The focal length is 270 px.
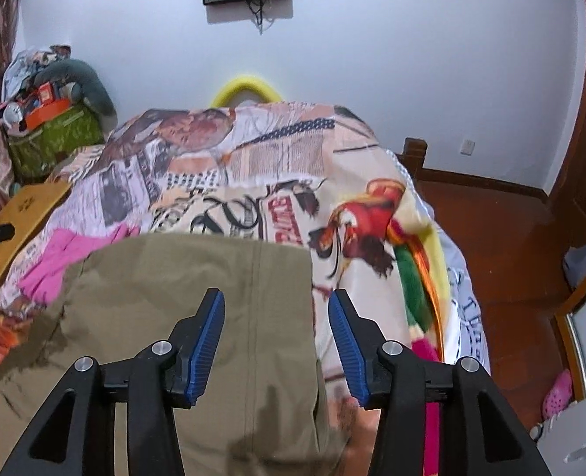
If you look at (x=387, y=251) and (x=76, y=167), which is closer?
(x=387, y=251)

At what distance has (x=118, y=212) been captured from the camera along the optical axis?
1.610ft

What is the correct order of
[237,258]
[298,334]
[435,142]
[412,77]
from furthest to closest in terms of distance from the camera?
1. [435,142]
2. [412,77]
3. [237,258]
4. [298,334]

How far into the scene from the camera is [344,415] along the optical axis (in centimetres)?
21.1

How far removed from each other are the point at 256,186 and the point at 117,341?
352 mm

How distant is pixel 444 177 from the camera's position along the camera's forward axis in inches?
58.11

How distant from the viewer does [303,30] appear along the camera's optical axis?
1.000 m

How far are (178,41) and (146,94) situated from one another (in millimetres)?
371

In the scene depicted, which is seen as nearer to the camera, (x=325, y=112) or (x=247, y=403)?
(x=247, y=403)

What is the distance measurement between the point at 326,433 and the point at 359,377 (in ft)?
0.541

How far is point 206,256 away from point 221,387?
0.141 m

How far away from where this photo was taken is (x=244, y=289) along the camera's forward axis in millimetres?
271

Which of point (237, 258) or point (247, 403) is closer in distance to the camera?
point (247, 403)

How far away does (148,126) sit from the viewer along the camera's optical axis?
59.4 centimetres

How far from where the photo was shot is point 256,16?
3.131ft

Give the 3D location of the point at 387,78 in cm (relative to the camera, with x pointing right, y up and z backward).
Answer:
(48.8, 79.3, -113.6)

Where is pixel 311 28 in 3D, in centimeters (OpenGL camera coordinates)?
(10.5, 98.1, -99.2)

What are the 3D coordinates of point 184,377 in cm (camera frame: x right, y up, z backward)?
(-3.0, -4.0, -6.5)

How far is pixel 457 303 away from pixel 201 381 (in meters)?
0.320

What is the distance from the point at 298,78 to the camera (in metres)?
1.182

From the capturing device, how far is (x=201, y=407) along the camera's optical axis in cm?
19.4

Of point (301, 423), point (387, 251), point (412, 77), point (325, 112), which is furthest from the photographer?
point (412, 77)

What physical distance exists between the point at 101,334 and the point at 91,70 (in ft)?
5.372
